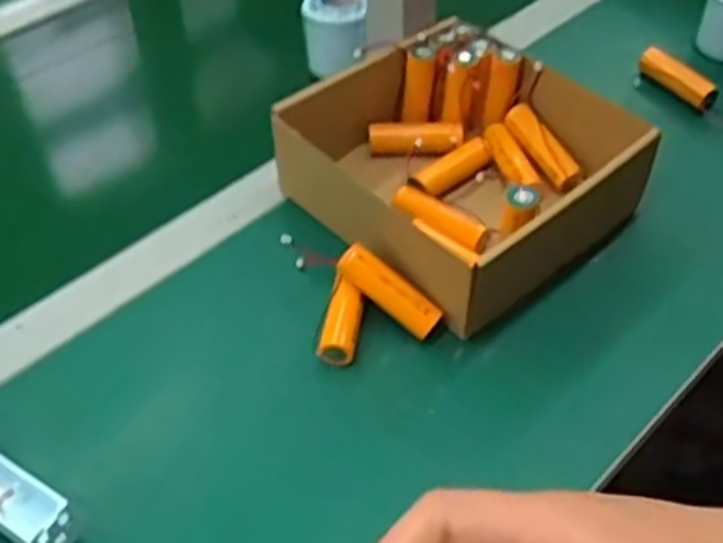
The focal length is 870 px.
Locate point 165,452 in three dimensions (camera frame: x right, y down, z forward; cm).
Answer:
(-11.5, 10.7, 51.3)

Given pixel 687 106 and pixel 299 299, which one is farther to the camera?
pixel 687 106

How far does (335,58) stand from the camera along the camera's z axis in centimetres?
74.0

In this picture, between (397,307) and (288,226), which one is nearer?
(397,307)

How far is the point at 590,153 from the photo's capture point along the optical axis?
0.628 m

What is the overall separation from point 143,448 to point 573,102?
378 millimetres

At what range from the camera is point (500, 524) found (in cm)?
29.7

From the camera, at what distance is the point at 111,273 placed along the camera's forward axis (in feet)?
1.974

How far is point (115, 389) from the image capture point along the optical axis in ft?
1.700

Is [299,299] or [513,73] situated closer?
[299,299]

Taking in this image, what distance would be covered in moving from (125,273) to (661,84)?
462 millimetres

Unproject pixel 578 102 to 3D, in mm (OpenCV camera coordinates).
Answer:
(156, -122, 622)

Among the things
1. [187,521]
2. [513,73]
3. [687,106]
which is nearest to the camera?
[187,521]

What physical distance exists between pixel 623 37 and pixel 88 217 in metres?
0.726

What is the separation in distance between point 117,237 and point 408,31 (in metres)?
0.652

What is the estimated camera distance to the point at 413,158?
2.149 feet

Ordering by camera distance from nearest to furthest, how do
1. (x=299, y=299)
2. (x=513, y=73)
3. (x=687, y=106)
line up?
(x=299, y=299) → (x=513, y=73) → (x=687, y=106)

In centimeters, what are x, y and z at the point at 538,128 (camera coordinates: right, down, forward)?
(13.1, -10.6, 64.0)

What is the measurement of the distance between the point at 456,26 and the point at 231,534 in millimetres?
394

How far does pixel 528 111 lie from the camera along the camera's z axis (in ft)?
2.124

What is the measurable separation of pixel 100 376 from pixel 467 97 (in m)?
0.326

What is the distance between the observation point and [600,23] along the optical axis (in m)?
0.760

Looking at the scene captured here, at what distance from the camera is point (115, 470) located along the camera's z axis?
506 mm
